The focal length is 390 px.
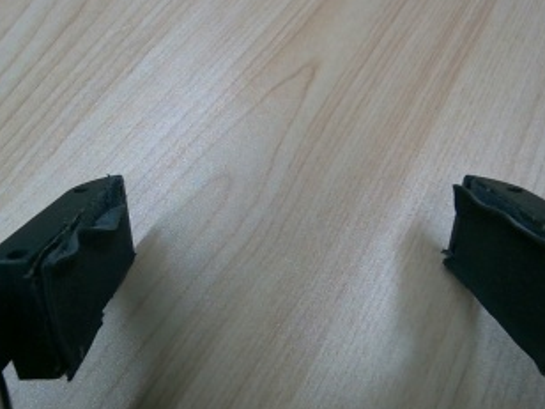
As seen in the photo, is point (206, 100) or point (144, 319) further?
point (206, 100)

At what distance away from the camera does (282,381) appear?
8.7 centimetres

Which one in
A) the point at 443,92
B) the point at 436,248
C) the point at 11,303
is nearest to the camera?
the point at 11,303

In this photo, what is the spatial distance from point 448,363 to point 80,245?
3.32 inches

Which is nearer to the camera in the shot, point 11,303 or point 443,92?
point 11,303

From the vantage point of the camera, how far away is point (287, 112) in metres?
0.118

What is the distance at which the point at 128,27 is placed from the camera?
13.1 centimetres

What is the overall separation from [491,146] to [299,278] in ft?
0.231

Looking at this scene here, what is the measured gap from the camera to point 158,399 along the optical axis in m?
0.085

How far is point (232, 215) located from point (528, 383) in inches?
3.17

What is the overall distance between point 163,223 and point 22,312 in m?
0.045

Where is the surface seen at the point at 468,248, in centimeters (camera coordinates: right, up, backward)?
(4.4, -1.0, -8.7)

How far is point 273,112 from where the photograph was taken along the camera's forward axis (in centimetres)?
11.8

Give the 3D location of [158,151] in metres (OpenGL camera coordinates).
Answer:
(-0.033, 0.015, -0.111)

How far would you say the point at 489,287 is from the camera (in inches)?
3.20

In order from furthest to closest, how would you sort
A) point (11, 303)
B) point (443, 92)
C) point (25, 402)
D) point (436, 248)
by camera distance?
point (443, 92)
point (436, 248)
point (25, 402)
point (11, 303)

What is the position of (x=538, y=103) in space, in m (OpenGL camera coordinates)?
(0.084, 0.032, -0.122)

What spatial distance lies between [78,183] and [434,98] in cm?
11.0

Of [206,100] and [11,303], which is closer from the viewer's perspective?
[11,303]

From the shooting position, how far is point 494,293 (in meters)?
0.080

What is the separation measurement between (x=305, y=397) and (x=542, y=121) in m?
0.108

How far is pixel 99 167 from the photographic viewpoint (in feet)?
0.357

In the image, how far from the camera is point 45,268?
0.060 metres
